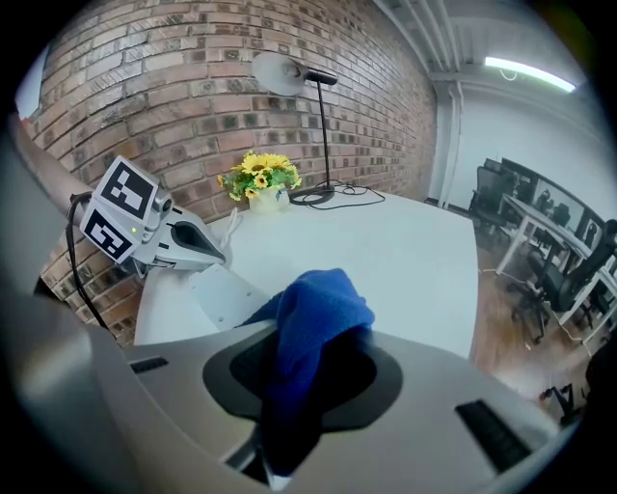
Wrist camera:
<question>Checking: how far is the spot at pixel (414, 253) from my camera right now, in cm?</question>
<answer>Roughly 22.6 cm from the viewpoint.</answer>
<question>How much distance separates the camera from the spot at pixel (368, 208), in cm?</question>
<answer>Estimated at 40.8 cm.</answer>
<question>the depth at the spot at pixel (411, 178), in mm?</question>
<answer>The spot at pixel (411, 178) sits about 1488 mm away.</answer>
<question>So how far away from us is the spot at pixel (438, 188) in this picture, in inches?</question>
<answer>It's roughly 91.8 in from the lens.</answer>
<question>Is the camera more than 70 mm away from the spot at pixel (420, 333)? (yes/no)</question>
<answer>Yes.</answer>
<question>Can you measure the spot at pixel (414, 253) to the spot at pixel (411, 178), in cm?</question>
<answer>It's about 187.9 cm.</answer>
